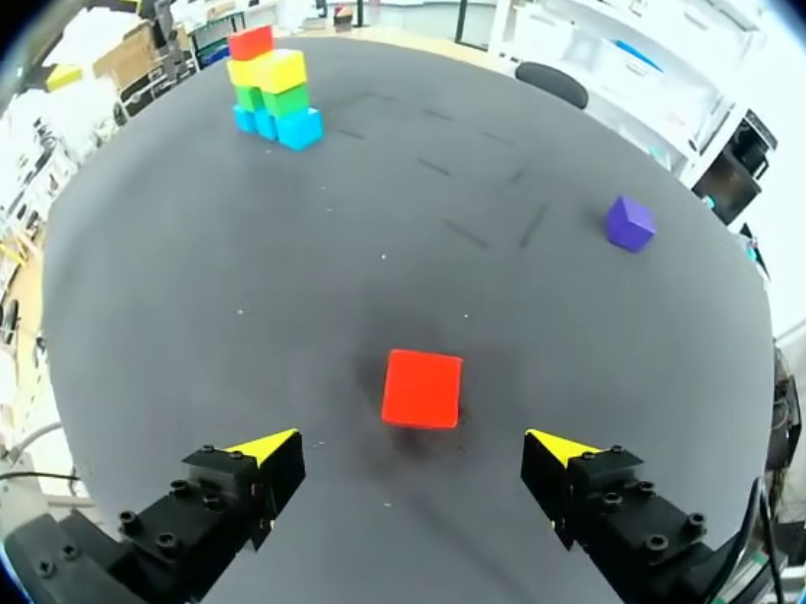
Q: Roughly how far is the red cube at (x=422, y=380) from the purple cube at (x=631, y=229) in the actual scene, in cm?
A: 19.2 cm.
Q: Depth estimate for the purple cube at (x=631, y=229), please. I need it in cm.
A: 18.1 cm.
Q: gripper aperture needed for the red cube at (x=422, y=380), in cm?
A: 3.0 cm.
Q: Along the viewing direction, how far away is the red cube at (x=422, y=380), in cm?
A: 12.0 cm.
